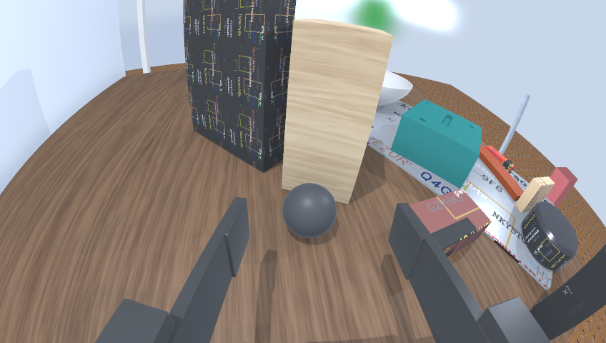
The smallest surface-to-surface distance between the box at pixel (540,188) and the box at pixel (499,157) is 7.0 centimetres.
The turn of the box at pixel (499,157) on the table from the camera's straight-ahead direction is 25 deg.
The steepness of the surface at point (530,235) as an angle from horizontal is 90 deg.
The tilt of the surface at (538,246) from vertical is 0 deg.
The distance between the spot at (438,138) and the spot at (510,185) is 14.8 centimetres.
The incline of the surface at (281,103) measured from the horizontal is 90 deg.
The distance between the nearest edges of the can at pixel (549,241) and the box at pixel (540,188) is 1.0 centimetres.
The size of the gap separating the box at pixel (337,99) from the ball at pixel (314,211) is 1.6 centimetres.
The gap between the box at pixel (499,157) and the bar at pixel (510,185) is 1.1 centimetres.
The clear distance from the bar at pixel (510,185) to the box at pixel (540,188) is 0.4 centimetres.
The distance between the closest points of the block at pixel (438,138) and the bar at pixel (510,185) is 2.3 centimetres.
